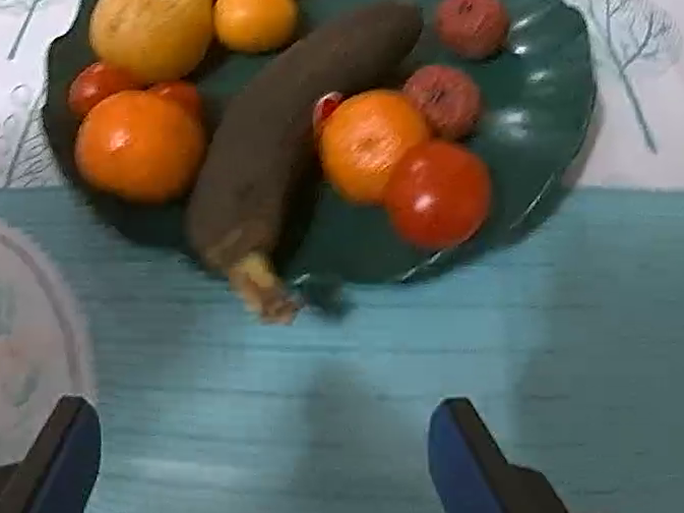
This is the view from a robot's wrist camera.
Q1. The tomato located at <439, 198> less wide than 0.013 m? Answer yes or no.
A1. no

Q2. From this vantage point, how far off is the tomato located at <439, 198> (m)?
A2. about 0.180 m

